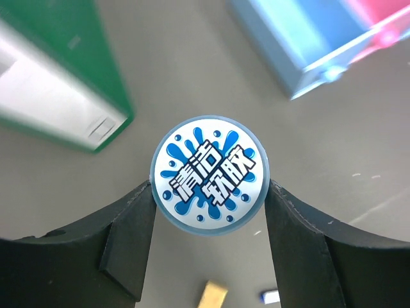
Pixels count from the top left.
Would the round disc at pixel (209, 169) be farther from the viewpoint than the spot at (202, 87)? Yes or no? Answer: No
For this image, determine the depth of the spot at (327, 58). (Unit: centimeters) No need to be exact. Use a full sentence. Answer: From the viewpoint of this photo, the spot at (327, 58) is 24 cm away.
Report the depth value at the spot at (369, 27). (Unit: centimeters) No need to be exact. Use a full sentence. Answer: In this image, the depth of the spot at (369, 27) is roughly 24 cm.
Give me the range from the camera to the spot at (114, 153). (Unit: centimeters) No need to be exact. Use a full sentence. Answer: In this image, the depth of the spot at (114, 153) is roughly 31 cm.
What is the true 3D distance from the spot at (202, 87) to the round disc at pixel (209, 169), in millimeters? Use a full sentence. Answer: The round disc at pixel (209, 169) lies at a distance from the spot at (202, 87) of about 208 mm.
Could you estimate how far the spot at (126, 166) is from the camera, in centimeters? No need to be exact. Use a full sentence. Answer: From the viewpoint of this photo, the spot at (126, 166) is 31 cm away.
